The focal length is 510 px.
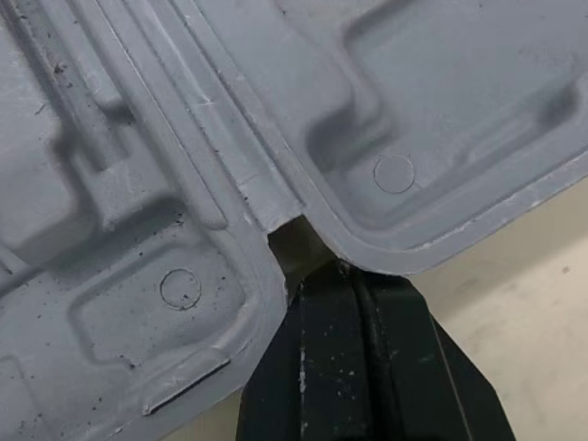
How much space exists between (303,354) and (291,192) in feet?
0.099

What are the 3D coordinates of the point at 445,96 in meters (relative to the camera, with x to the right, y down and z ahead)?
(0.031, -0.025, 0.103)

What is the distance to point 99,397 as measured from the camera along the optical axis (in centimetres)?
9.8

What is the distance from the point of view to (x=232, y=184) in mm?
88

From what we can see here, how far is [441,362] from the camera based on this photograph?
2.51 inches

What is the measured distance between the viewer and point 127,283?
0.103m

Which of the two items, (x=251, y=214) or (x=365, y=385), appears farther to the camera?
(x=251, y=214)

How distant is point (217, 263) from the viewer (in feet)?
0.327

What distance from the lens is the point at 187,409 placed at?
8.6 centimetres

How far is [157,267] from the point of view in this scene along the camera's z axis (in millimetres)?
103

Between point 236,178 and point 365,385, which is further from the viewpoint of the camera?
point 236,178

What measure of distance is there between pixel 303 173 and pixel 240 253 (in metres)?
0.017

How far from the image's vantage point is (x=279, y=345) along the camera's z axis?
70mm

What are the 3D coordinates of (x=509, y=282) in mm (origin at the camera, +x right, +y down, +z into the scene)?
(47, 13, 110)

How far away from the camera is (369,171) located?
0.099 m

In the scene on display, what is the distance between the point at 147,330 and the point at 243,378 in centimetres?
2.7

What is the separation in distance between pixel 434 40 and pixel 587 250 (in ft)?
0.187

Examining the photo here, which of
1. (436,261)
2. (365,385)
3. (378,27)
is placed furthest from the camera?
(378,27)

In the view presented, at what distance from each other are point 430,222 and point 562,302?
4.5 centimetres

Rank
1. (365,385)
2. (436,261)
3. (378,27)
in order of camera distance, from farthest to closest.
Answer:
(378,27) → (436,261) → (365,385)

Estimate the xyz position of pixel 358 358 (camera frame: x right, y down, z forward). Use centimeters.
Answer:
(0.8, 1.8, 6.5)

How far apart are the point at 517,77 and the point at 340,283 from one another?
0.193 ft
